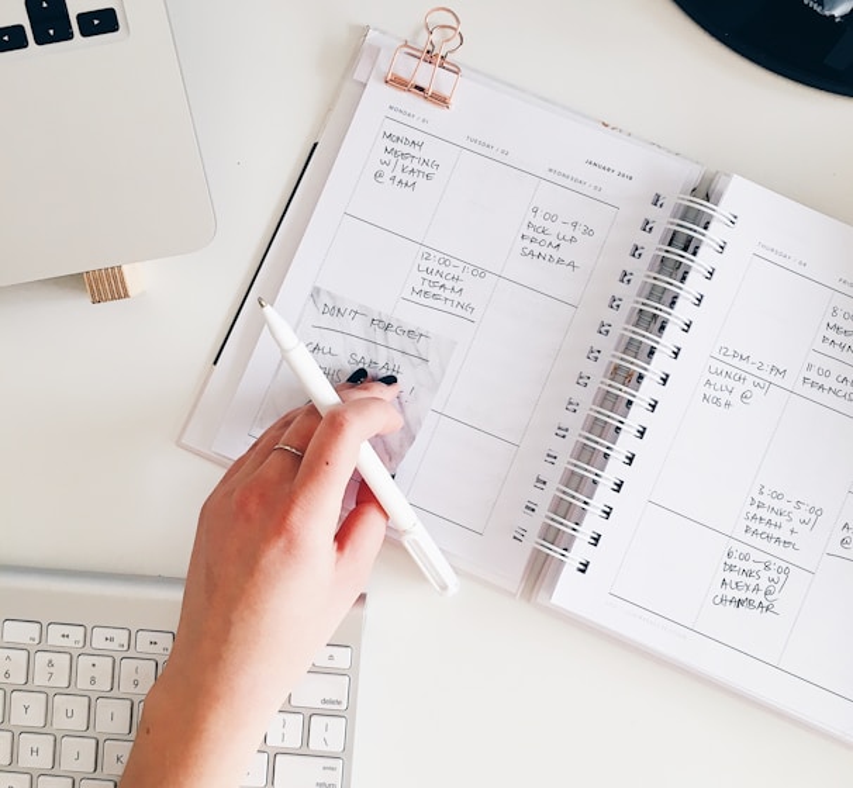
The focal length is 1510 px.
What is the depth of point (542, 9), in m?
0.664
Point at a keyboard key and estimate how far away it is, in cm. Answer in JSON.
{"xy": [321, 691], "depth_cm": 63.9}
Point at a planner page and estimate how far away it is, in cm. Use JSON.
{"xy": [465, 287], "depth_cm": 65.8}
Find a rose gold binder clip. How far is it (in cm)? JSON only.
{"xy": [430, 59], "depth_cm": 66.1}
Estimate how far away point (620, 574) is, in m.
0.648
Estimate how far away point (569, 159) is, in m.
0.659
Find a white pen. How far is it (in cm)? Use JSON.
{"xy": [365, 459], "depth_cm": 61.9}
